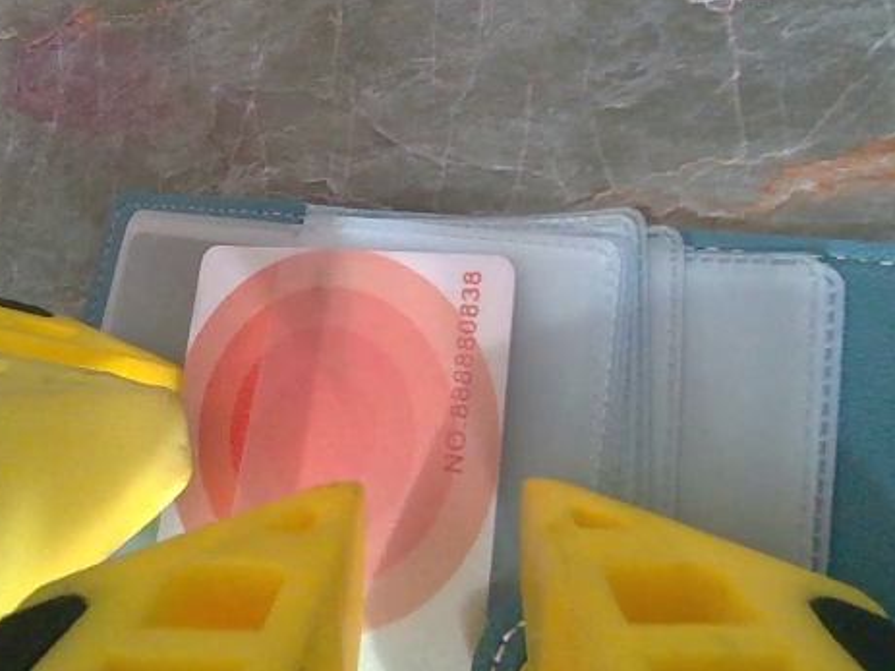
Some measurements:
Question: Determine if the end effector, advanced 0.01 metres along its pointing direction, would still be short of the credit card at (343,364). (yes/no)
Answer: Yes.

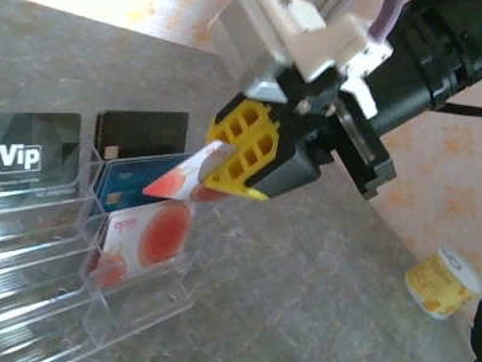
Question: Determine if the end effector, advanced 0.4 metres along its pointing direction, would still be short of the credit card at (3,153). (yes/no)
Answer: No.

